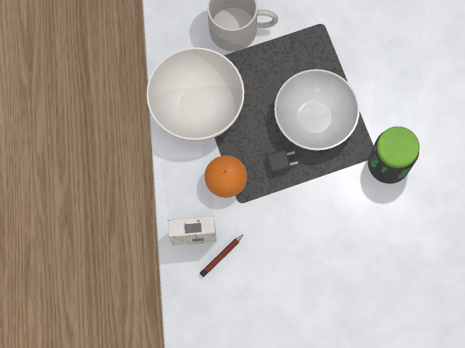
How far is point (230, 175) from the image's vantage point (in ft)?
5.219

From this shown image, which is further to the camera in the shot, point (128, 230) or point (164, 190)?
point (128, 230)

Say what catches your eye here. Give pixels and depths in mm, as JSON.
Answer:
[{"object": "bowl", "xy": [317, 109], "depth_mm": 1682}, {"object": "mug", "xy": [235, 19], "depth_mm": 1727}]

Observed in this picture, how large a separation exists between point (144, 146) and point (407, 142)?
1.067m

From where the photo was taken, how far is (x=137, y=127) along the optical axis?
2500 mm

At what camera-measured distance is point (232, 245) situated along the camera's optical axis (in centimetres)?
161.8

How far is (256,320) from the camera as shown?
1596mm

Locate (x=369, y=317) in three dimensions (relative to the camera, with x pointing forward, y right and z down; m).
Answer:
(1.596, 0.229, 0.240)

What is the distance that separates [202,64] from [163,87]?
0.078 m

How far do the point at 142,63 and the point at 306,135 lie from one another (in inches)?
38.47

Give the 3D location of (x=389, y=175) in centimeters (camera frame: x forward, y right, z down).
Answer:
(159.6, 26.1, 0.3)

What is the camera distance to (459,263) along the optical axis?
5.303 ft

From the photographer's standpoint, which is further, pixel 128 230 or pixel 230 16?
pixel 128 230

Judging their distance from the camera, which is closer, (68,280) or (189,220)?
(189,220)

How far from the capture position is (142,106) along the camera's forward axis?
98.97 inches

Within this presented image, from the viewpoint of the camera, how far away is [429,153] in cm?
166.5

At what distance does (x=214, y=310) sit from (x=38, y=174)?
3.332 ft

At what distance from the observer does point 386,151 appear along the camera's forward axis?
1548mm
